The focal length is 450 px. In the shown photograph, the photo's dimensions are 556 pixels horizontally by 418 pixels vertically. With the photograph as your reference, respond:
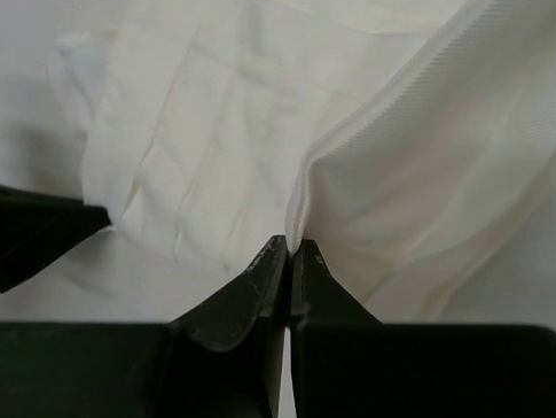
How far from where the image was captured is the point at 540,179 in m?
0.205

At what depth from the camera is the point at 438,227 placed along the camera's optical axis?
0.666 feet

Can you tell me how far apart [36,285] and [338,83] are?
344 millimetres

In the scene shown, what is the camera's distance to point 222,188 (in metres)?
0.289

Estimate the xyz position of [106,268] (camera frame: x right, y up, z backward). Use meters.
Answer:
(-0.139, -0.048, -0.375)

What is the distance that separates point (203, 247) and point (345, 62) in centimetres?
14.6

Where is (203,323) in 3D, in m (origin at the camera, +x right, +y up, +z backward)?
(-0.013, -0.020, -0.080)

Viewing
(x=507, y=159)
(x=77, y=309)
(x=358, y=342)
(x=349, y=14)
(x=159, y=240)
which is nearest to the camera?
(x=358, y=342)

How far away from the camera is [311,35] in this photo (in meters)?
0.249

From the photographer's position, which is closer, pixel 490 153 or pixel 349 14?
pixel 490 153

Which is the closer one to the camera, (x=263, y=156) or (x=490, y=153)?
(x=490, y=153)

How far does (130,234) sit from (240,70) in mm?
151

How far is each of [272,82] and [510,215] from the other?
14.9 cm

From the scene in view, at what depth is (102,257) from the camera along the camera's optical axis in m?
0.374

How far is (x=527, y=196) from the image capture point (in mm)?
207

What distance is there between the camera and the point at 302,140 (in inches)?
9.94

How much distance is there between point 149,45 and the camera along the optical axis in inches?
12.18

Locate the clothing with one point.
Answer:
(448, 171)
